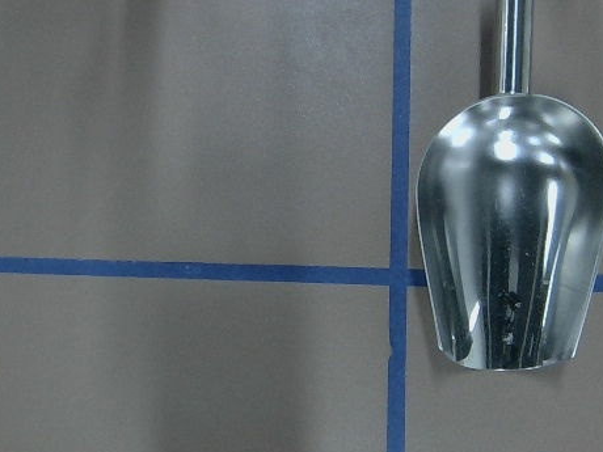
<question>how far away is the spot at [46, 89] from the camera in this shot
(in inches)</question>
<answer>14.7 in</answer>
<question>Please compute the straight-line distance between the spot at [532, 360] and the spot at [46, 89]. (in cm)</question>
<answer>32.6 cm</answer>
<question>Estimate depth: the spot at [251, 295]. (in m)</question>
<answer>0.356 m</answer>
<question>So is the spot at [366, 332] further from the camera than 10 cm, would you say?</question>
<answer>yes</answer>
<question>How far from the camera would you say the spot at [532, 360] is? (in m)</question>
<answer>0.324 m</answer>
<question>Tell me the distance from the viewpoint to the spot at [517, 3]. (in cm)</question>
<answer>31.4 cm</answer>
